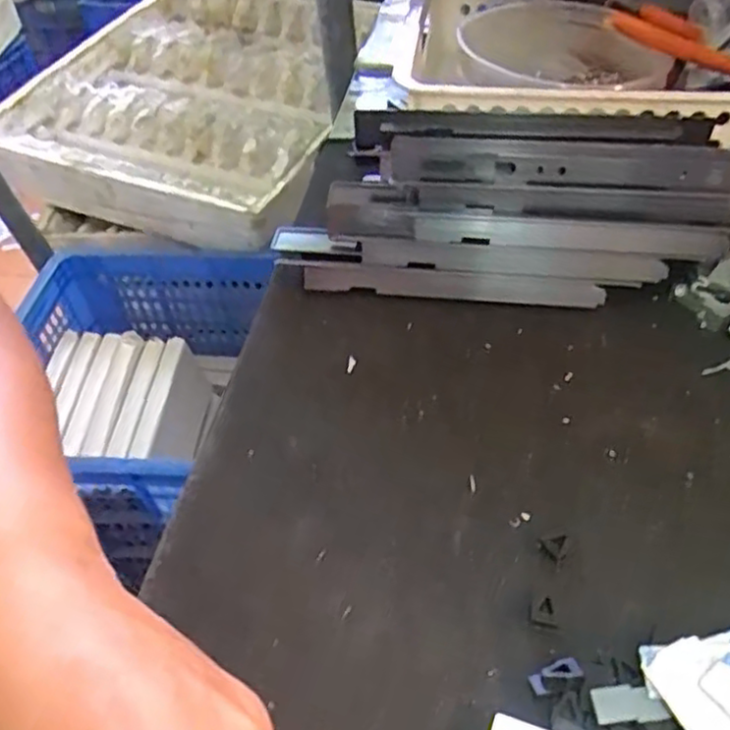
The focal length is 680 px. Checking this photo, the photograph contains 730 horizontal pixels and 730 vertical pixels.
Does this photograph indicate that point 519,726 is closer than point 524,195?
Yes

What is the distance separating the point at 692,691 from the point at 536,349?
0.640ft

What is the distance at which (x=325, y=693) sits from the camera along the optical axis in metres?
0.252

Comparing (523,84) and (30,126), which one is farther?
(30,126)

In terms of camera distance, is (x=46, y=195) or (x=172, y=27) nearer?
(x=46, y=195)

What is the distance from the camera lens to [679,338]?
0.385 m

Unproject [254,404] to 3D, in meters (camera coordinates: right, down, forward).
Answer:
(-0.057, 0.022, 0.360)

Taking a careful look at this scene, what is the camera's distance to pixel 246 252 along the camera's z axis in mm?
850

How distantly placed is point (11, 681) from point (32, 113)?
1.033 m

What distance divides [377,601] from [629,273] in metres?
0.240

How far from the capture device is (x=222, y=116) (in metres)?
0.992

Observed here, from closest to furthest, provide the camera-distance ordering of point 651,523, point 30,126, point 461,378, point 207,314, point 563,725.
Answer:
1. point 563,725
2. point 651,523
3. point 461,378
4. point 207,314
5. point 30,126

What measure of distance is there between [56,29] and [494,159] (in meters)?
2.046

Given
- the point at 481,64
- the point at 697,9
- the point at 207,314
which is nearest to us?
the point at 481,64

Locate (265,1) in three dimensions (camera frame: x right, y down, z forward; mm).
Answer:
(-153, -559, 1132)

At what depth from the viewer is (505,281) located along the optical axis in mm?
405

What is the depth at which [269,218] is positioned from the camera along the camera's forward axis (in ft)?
2.812

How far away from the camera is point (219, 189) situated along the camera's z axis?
900mm

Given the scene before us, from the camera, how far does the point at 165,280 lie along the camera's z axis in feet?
2.906

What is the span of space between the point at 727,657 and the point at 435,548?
12.2 centimetres

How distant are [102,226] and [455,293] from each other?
72.6cm

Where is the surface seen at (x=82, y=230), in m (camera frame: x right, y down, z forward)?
(-0.390, -0.182, 0.977)

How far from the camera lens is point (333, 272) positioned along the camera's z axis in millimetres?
415
